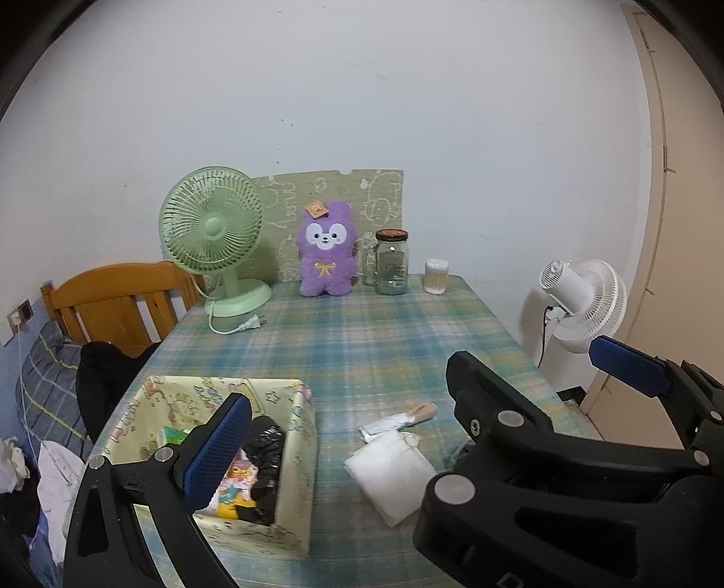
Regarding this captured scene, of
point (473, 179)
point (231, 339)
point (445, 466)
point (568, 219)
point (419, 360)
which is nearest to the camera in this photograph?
point (445, 466)

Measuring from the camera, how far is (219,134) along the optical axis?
1.679 feet

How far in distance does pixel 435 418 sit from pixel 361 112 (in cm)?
65.0

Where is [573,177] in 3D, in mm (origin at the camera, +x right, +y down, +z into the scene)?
(659, -439, 615)

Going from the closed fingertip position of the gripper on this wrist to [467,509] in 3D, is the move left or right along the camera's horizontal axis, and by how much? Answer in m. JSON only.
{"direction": "right", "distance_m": 0.018}

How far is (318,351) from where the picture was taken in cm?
46.3

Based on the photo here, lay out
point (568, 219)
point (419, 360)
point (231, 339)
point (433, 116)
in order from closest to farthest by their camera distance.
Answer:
point (419, 360) → point (231, 339) → point (433, 116) → point (568, 219)

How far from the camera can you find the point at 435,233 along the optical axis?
69.6 centimetres

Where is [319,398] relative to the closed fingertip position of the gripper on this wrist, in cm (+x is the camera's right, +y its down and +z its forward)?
(-6.2, 7.8, 23.7)

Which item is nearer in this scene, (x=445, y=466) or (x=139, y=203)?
(x=445, y=466)

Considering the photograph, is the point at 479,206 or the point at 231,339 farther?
the point at 479,206

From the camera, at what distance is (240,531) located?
0.129m

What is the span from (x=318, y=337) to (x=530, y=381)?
0.371 metres

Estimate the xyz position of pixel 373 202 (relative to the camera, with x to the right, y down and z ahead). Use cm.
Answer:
(2.0, -28.1, 64.9)

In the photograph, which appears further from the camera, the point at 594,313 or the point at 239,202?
the point at 594,313

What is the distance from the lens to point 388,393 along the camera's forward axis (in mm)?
376

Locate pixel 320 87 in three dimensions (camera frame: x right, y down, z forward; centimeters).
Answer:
(-10.5, -54.1, 48.6)

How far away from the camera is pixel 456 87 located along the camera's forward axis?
495mm

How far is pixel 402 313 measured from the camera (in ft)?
1.861

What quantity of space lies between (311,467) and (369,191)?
603 mm

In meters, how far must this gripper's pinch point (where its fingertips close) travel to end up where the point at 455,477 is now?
0.089

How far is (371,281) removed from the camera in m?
0.706

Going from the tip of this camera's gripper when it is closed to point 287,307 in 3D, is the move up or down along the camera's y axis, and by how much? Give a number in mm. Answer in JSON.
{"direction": "up", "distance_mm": 54}

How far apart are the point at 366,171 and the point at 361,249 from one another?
203 mm

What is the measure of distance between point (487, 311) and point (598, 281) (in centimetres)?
40.4

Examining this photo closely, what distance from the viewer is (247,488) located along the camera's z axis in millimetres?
191

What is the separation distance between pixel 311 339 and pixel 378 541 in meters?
0.357
